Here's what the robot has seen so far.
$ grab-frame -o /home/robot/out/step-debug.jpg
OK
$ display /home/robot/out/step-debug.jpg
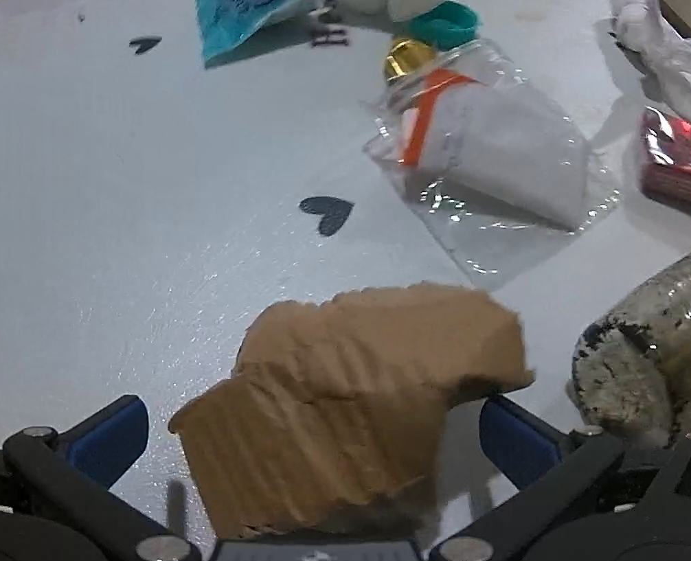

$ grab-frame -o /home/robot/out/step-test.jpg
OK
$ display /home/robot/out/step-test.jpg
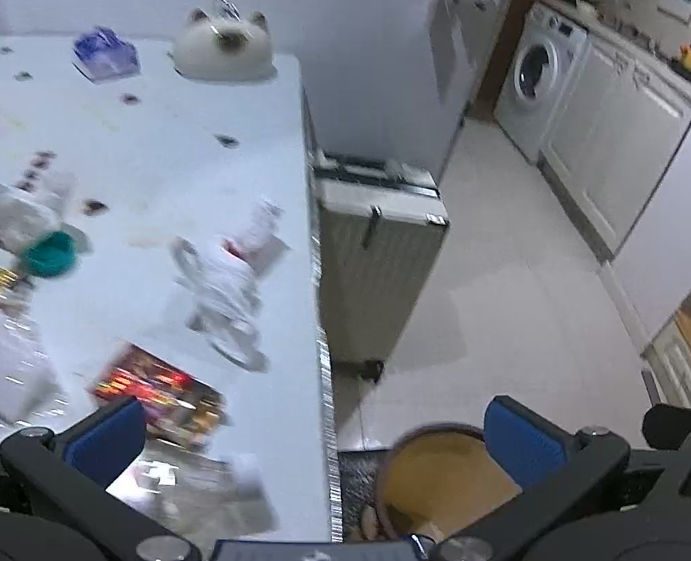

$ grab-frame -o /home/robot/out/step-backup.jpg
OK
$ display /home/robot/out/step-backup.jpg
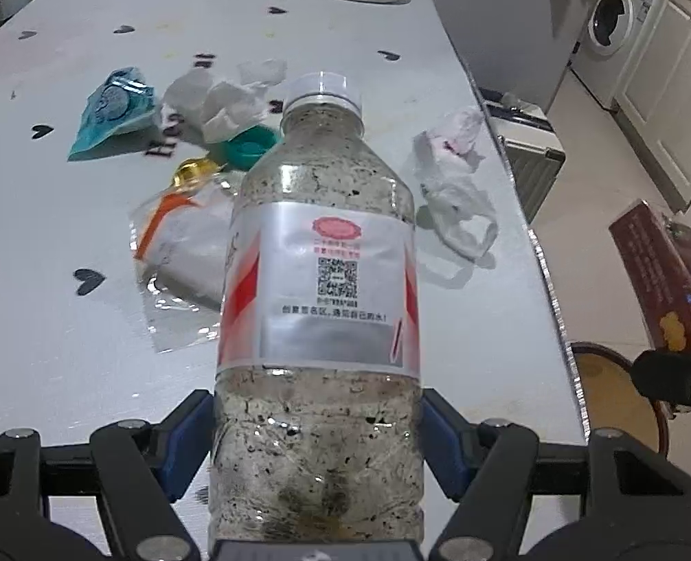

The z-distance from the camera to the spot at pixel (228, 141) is 0.45 meters.
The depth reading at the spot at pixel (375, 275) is 0.14 meters.
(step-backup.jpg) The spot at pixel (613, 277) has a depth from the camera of 1.62 meters.
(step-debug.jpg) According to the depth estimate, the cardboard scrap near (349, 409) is 0.14 meters from the camera.
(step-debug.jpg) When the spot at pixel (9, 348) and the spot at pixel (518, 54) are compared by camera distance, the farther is the spot at pixel (518, 54).
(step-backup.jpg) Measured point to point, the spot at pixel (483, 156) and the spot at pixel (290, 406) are 0.48 meters apart.
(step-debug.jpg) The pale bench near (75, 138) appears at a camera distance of 0.28 meters.
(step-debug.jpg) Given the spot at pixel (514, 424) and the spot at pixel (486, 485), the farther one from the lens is the spot at pixel (486, 485).
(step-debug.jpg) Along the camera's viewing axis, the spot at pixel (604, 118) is 0.30 meters out.
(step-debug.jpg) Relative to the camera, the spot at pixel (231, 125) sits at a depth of 0.28 meters.
